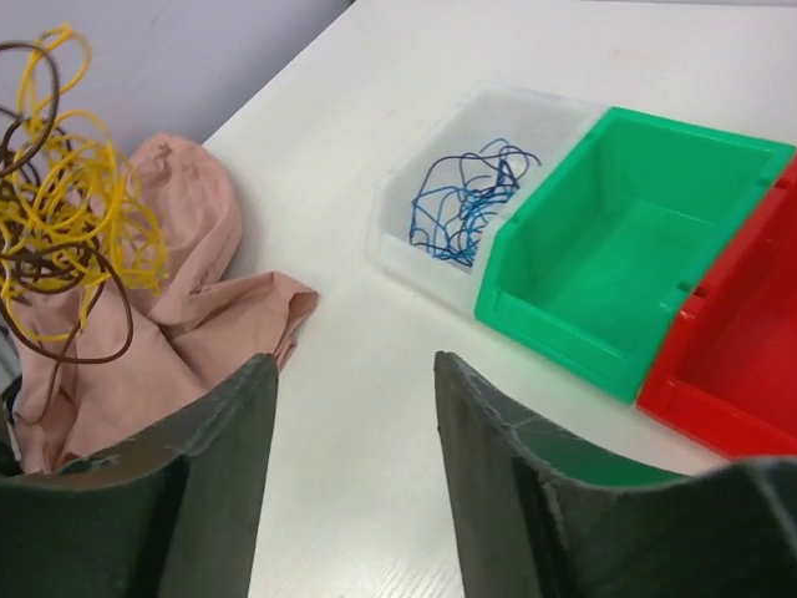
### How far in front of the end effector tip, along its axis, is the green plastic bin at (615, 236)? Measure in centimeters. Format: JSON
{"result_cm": 22.3}

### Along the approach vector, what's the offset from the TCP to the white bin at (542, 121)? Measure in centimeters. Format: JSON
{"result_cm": 31.0}

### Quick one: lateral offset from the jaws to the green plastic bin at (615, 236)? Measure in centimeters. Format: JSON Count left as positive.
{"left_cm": -20.3}

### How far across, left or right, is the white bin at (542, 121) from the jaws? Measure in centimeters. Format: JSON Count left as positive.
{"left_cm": -15.2}

